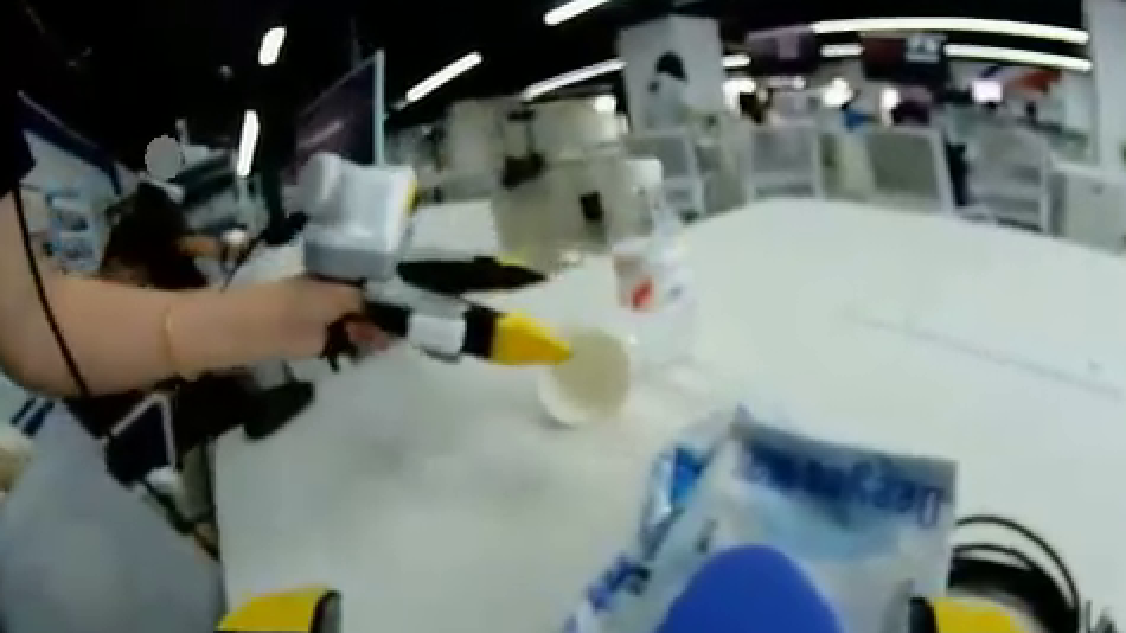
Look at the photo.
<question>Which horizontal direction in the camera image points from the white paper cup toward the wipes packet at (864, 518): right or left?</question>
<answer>right</answer>
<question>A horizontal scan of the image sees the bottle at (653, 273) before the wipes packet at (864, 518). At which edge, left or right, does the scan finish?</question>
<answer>right</answer>
